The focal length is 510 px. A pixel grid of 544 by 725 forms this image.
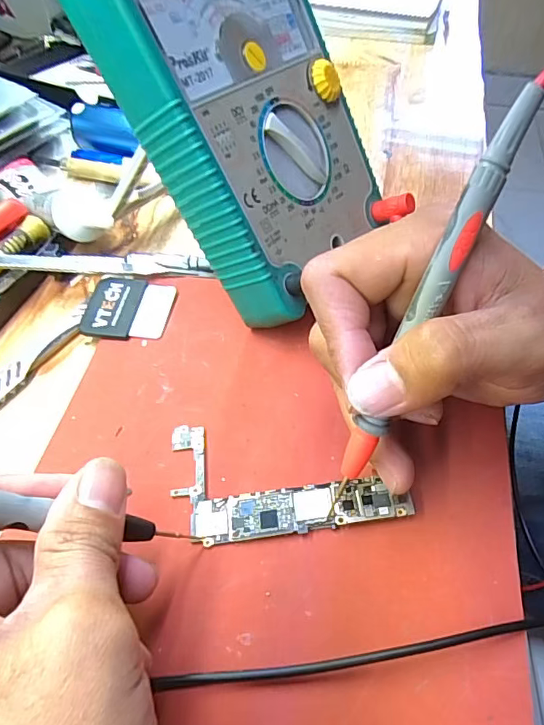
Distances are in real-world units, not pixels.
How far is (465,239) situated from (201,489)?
132 mm

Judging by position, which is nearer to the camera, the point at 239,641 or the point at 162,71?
the point at 239,641

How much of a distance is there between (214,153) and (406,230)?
0.290 feet

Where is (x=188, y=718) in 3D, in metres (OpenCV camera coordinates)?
(-0.026, 0.113, 0.150)

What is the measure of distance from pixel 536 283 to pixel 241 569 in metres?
0.142

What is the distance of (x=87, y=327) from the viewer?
0.265 metres

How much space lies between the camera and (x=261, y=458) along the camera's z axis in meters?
0.210

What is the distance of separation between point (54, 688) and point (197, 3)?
0.767 feet

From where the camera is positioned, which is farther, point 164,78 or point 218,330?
point 218,330

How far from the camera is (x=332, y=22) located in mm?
532

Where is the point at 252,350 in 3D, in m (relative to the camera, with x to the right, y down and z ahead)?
(-0.008, -0.003, 0.252)

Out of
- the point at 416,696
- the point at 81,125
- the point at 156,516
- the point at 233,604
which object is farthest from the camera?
the point at 81,125

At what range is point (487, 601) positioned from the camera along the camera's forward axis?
16.4 centimetres

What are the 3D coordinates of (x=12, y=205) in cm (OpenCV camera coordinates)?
(-13.9, -8.2, 30.4)

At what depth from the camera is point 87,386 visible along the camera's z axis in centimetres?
24.3

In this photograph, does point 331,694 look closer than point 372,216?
Yes

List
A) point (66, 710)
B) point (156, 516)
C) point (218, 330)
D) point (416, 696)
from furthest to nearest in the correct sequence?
point (218, 330) > point (156, 516) > point (416, 696) > point (66, 710)

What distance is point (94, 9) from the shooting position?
201mm

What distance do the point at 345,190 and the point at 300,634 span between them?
20.6 cm

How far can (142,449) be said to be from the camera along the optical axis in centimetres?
21.8

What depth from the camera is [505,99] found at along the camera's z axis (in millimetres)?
2027

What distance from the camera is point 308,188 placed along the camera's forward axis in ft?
0.809

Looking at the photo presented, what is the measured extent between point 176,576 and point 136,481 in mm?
45
